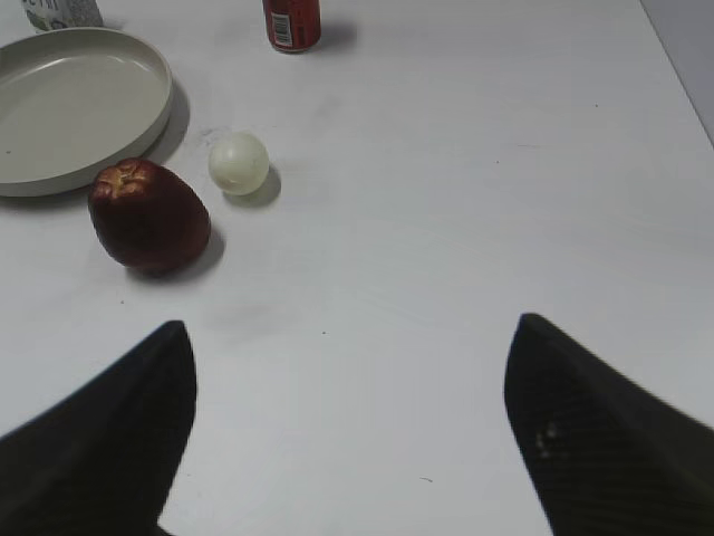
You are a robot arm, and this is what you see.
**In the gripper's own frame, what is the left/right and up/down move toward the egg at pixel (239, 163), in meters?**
left by 0.079 / down by 0.037

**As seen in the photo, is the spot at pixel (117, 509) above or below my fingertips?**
below

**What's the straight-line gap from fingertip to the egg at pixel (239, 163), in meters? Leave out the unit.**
0.308

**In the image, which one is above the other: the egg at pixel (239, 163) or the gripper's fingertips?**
the egg at pixel (239, 163)

